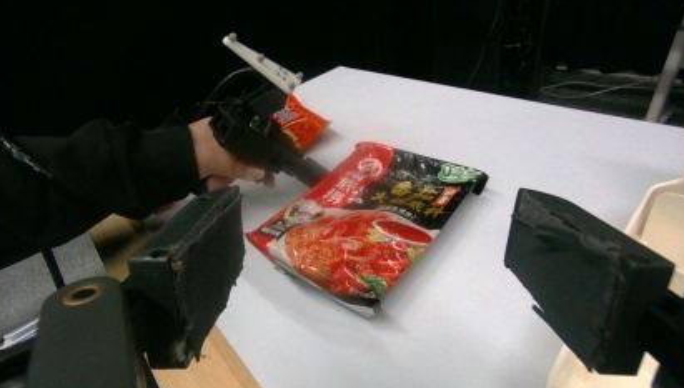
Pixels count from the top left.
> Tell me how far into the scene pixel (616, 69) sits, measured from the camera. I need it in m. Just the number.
1.900
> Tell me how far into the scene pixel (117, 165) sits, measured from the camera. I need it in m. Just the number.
0.330
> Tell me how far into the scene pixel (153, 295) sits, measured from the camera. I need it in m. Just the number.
0.063
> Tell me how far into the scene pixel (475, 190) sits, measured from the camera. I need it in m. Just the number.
0.369
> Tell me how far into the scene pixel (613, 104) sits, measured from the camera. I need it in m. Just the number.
1.694
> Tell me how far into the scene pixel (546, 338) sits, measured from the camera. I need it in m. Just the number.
0.243
